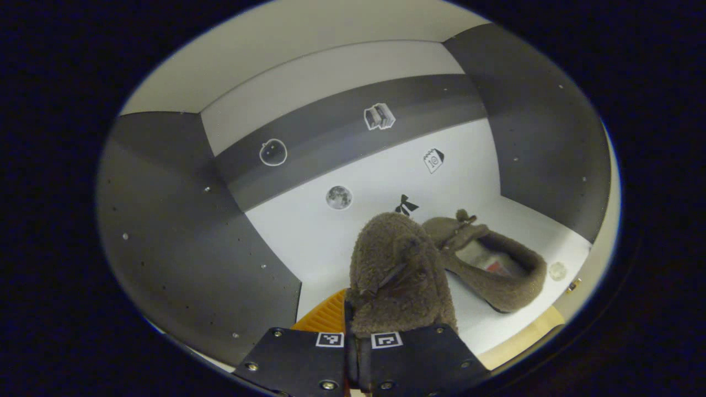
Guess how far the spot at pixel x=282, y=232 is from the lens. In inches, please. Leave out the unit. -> 9.9
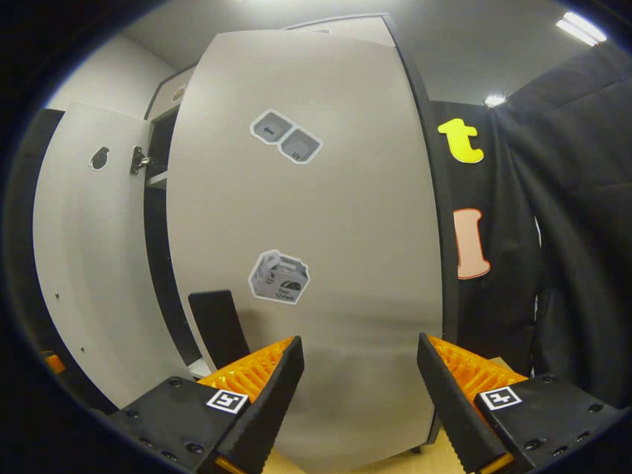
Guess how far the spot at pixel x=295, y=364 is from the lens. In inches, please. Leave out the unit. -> 5.2
